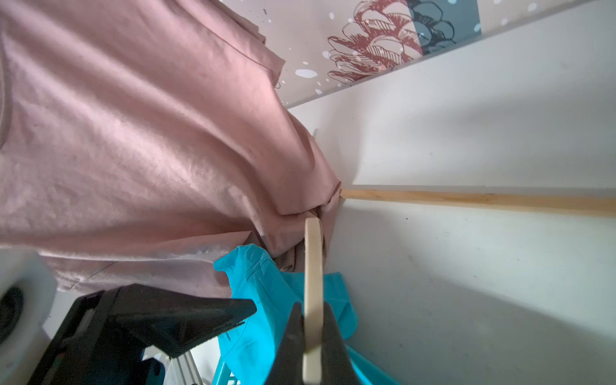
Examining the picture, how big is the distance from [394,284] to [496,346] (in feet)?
0.347

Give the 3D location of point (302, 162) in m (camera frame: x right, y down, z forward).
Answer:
(-0.011, -0.045, 0.380)

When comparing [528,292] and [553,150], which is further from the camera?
[553,150]

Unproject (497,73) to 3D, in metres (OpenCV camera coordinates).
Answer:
(0.249, -0.143, 0.284)

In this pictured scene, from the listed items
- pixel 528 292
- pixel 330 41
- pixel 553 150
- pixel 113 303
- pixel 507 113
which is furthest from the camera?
pixel 330 41

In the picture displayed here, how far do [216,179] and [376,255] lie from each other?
25.5 cm

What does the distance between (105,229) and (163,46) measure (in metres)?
0.230

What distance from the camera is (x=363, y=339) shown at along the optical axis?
28.9 centimetres

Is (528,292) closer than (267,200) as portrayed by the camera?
Yes

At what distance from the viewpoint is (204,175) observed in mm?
305

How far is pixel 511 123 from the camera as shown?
0.254 meters

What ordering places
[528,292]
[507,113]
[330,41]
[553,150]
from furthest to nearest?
[330,41] → [507,113] → [553,150] → [528,292]

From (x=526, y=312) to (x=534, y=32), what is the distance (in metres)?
0.311

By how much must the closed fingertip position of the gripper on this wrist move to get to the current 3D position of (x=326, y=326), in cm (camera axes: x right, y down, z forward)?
(0.6, -0.5, -1.8)

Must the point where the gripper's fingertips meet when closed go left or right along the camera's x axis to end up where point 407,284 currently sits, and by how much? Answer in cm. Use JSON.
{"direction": "right", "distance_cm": 12.5}

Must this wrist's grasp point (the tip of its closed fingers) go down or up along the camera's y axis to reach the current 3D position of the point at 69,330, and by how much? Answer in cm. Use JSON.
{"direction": "down", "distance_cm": 2.3}

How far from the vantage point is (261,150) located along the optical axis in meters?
0.346

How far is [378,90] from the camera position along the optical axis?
16.83 inches

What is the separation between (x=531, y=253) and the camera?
0.677ft

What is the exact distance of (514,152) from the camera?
0.243 m

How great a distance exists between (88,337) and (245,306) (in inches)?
3.28

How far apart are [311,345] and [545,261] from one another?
0.820ft

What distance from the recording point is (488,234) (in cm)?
23.4

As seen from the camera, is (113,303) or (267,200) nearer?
(113,303)

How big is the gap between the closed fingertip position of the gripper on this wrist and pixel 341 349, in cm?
2.9

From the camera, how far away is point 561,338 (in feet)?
0.587

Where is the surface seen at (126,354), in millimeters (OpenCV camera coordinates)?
(-115, 96, 136)
